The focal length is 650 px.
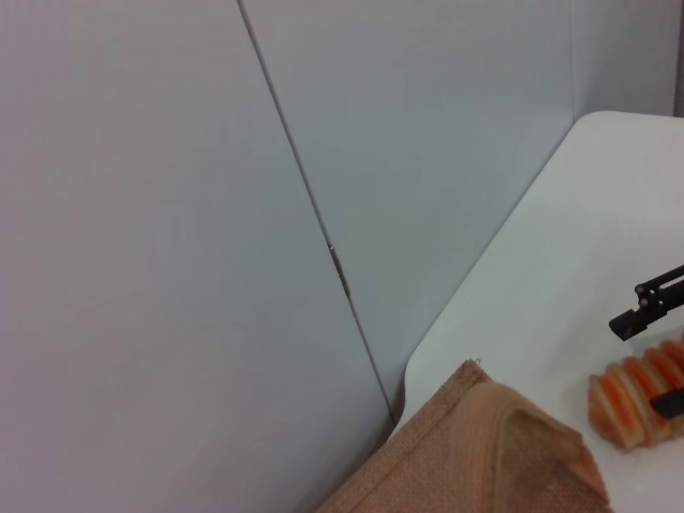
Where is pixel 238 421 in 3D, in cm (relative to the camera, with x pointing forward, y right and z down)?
(38.9, -5.7, 9.6)

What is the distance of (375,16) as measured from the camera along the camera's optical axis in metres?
0.404

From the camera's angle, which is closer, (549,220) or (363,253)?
(363,253)

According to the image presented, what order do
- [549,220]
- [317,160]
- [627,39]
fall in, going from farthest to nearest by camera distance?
[627,39] > [549,220] > [317,160]

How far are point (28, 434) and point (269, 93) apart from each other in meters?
0.203

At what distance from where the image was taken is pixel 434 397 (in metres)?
0.442

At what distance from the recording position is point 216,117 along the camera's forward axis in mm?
325

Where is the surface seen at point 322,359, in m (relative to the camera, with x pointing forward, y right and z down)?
(0.441, -0.009, 0.068)

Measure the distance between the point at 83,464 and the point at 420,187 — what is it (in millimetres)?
299

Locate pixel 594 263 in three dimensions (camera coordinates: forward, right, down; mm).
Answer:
(559, 221, 3)

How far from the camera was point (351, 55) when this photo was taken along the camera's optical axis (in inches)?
15.52

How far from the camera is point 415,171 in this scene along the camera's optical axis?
482mm

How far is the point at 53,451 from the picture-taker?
11.75 inches

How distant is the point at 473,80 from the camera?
519 mm

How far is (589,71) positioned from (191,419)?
58.0cm

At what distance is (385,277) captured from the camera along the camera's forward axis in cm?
48.3

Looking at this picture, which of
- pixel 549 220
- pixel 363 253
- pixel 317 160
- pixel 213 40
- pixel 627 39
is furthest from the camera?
pixel 627 39

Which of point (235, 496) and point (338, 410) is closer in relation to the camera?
point (235, 496)

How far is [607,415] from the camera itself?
1.399 ft

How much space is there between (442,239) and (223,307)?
9.46 inches

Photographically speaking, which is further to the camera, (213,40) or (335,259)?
(335,259)

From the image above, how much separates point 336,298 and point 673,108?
840 millimetres

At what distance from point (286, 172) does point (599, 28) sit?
49.6cm
